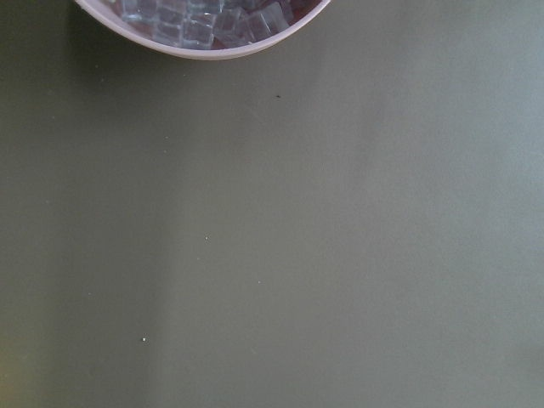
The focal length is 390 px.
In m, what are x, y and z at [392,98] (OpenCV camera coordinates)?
(0.102, -0.090, 0.337)

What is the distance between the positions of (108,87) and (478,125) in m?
0.316

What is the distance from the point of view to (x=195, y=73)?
322 mm

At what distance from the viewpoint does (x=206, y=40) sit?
0.266m

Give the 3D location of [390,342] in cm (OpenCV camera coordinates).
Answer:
(10.7, 12.7, 35.8)

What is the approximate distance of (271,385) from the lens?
1.154 ft

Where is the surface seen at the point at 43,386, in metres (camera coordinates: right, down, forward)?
(-0.196, 0.157, 0.334)

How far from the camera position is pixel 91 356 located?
13.21 inches

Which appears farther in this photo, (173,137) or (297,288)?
(297,288)

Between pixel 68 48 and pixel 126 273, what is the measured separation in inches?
7.38

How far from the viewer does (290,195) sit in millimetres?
337

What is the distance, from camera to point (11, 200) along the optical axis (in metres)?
0.318

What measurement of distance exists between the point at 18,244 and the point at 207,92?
200 mm

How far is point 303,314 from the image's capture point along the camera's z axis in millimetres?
348

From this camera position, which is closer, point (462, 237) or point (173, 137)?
point (173, 137)

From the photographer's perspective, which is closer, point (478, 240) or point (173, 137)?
point (173, 137)

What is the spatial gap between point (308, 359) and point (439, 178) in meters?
0.200

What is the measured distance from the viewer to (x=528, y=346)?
370 mm

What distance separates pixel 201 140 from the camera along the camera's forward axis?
0.327 m

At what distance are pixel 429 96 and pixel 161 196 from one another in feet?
0.804

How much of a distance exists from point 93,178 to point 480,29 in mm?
351
